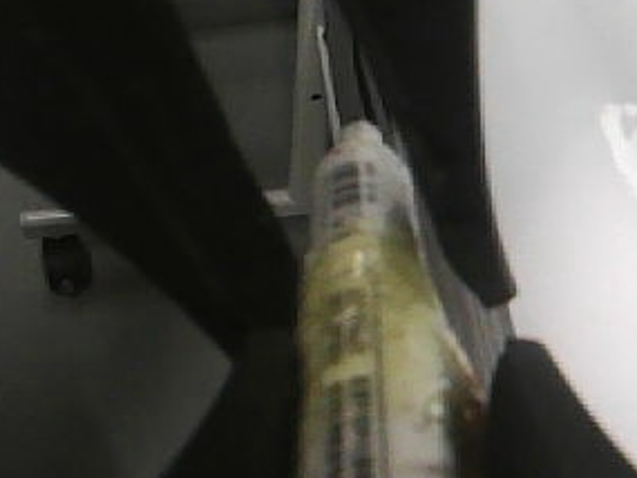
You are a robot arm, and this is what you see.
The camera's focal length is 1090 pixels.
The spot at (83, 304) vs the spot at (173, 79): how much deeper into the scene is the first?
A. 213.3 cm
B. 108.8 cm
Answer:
B
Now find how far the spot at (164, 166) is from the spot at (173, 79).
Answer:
1.2 cm
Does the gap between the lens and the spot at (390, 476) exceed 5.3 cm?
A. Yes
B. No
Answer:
A
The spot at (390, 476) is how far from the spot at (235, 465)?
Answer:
1.2 cm
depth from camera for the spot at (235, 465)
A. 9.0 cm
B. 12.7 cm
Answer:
A
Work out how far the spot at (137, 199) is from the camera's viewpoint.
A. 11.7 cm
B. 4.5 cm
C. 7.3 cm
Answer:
A
